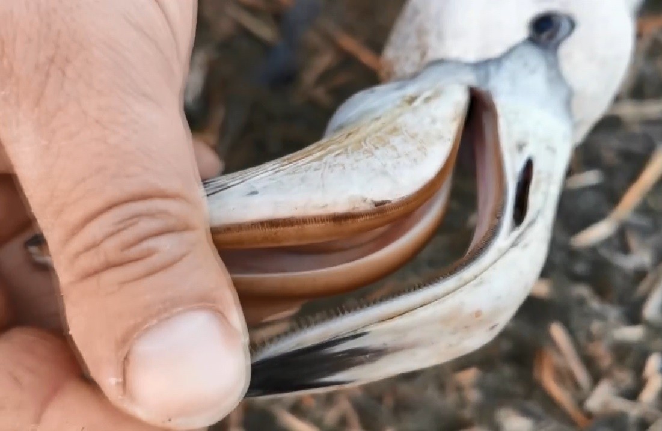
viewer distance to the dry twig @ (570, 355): 0.269 meters
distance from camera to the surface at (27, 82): 0.165 meters
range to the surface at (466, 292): 0.190 meters
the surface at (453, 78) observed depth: 0.220 meters
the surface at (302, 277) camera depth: 0.189 meters
